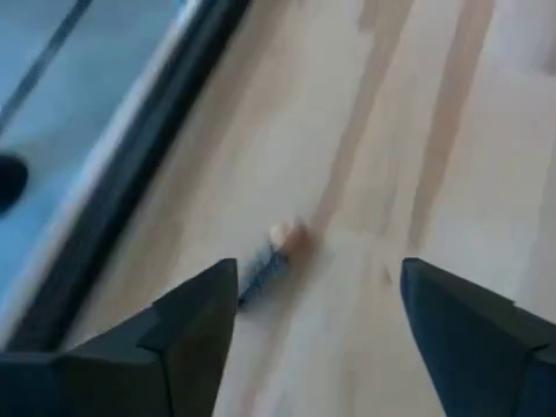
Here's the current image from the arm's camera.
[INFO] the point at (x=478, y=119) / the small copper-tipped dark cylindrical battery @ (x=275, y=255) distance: 12 cm
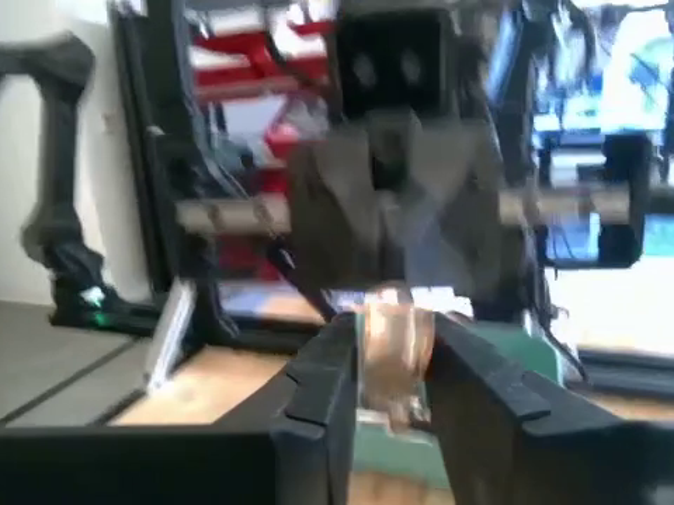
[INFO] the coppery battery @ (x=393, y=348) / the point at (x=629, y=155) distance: 13 cm
